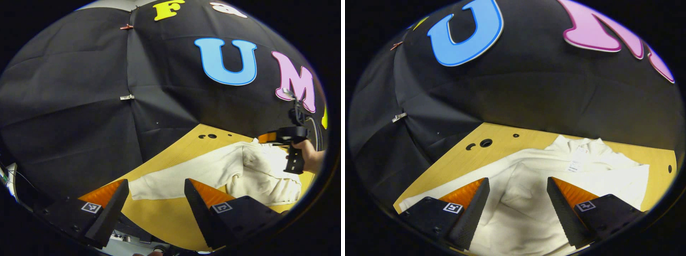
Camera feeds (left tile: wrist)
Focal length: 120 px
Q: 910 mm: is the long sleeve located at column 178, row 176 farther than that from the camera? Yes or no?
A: no
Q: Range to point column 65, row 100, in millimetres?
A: About 393 mm from the camera.
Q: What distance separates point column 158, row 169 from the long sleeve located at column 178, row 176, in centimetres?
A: Close to 8.3 cm.
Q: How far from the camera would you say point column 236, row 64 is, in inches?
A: Around 16.1 in.
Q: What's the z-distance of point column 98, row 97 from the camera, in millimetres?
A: 534 mm.
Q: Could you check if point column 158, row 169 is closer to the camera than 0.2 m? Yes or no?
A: no
